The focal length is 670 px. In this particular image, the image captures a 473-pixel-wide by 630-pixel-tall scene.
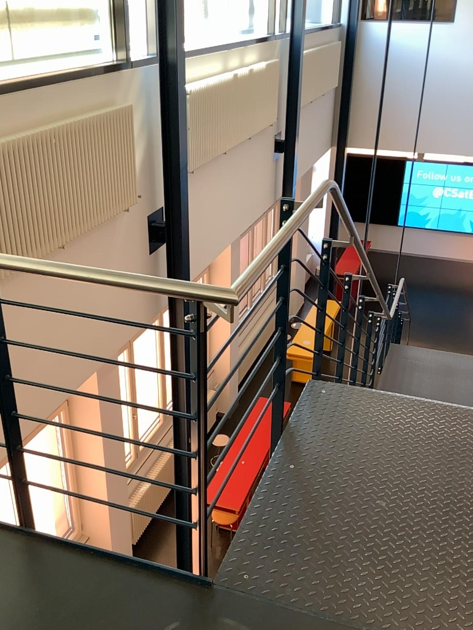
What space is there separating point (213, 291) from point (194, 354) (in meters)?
0.25

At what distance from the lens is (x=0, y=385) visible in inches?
83.5

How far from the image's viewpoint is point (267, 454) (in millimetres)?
2565

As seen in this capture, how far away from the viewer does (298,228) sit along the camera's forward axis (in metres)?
2.60

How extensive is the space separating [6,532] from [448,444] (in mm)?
1692

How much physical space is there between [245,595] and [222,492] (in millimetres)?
323

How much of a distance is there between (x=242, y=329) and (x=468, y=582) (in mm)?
1047

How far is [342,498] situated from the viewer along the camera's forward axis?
7.79 feet

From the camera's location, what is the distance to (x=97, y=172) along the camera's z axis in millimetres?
4723

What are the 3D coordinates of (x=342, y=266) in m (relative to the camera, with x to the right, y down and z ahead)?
(0.61, -0.28, 3.85)

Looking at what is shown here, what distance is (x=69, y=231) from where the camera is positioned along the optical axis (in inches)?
174

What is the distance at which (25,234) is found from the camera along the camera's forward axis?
3929 mm

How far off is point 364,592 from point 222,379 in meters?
0.78

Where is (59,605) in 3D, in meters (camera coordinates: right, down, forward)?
(-0.51, 0.85, 1.93)

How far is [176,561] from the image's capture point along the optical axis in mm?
2077

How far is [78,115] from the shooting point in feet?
14.5

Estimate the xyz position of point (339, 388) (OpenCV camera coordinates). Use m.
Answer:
(0.46, 0.33, 2.99)

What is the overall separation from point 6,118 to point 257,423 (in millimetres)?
2432
